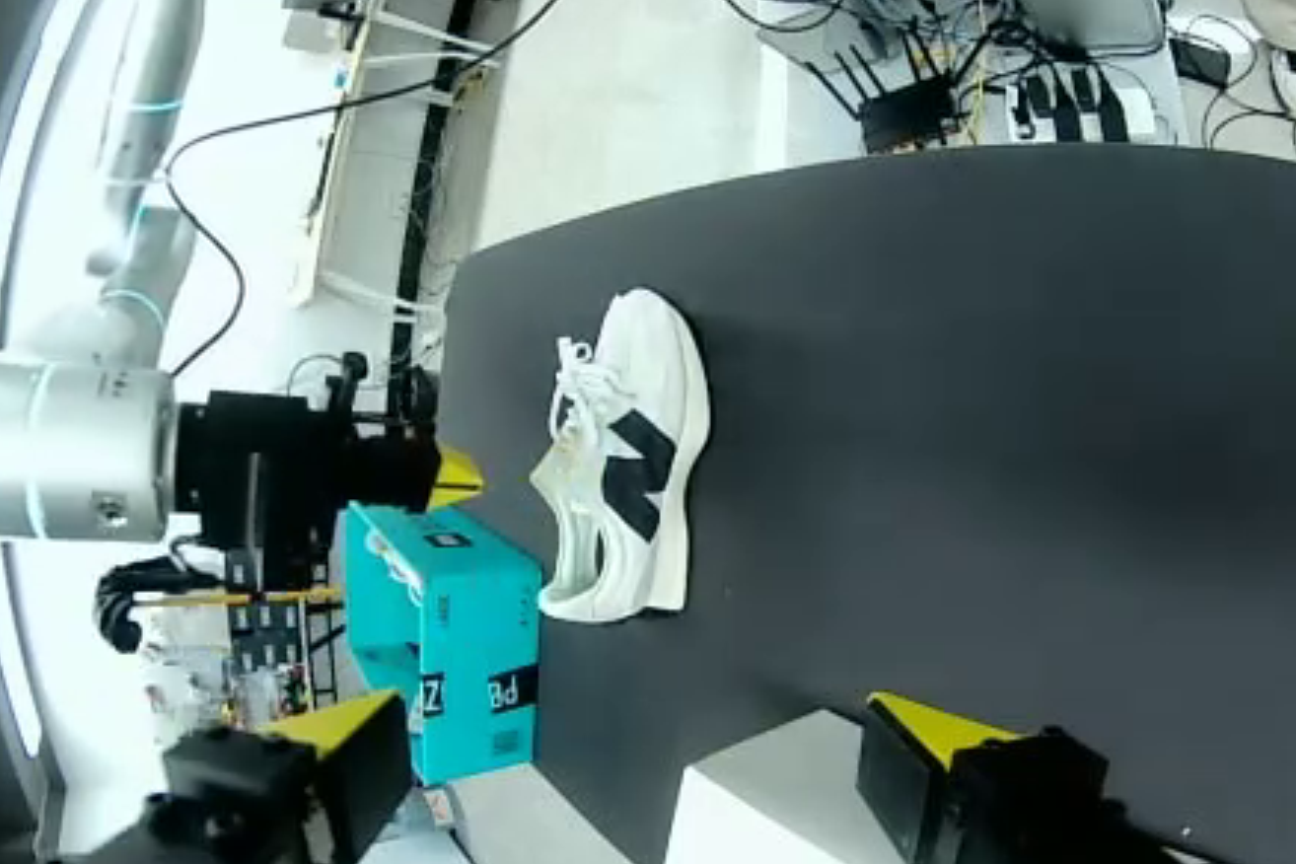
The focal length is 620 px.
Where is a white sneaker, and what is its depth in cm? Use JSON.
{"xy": [628, 424], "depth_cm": 50.0}
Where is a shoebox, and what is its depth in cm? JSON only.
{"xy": [445, 596], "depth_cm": 65.7}
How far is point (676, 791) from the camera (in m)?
0.56
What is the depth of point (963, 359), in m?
0.34
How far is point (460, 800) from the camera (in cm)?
303.6
